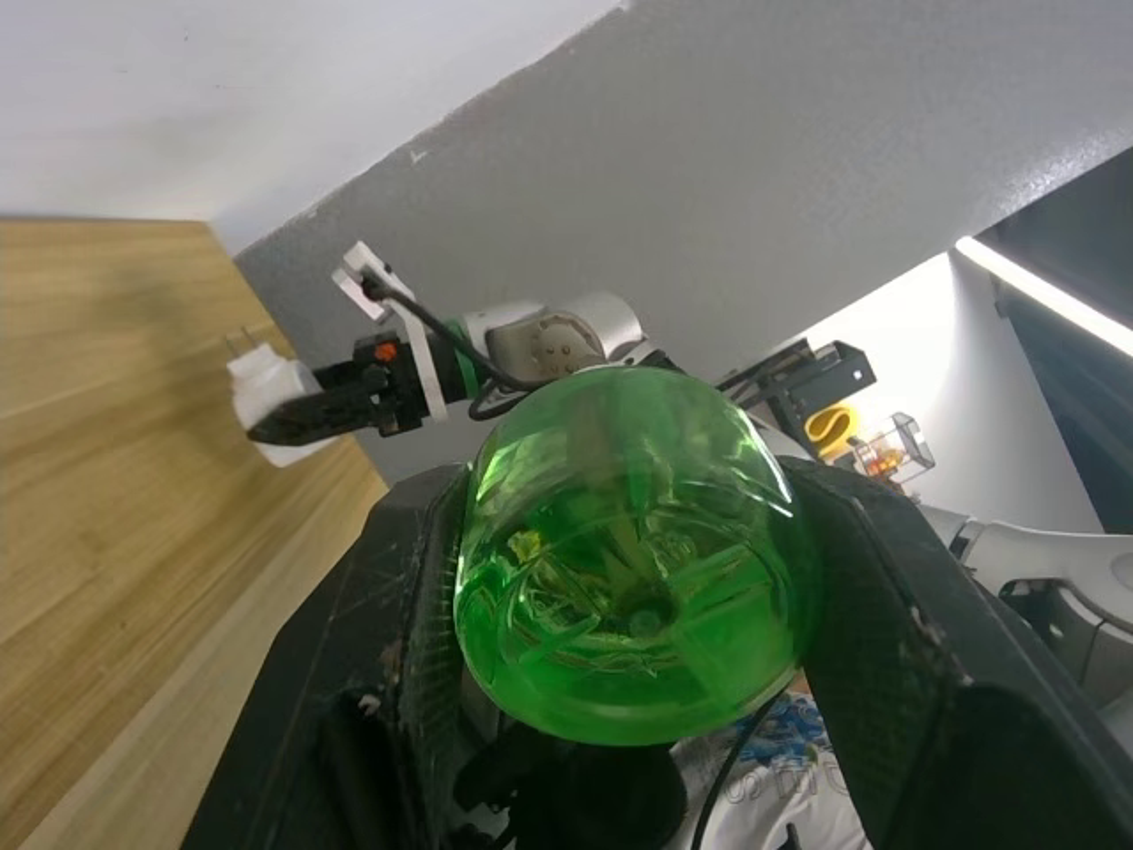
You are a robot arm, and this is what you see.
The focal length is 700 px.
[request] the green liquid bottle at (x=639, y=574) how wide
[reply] Approx. 41 millimeters.
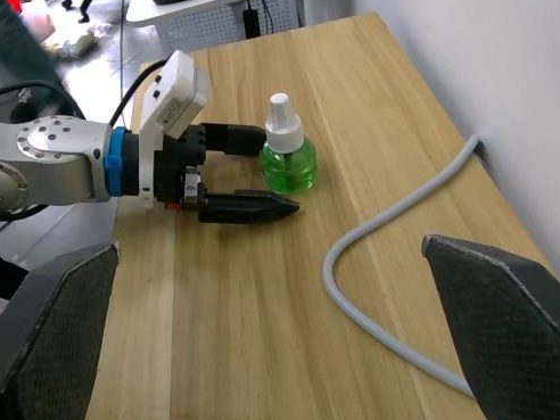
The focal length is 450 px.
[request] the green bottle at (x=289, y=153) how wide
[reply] Approx. 37 millimeters.
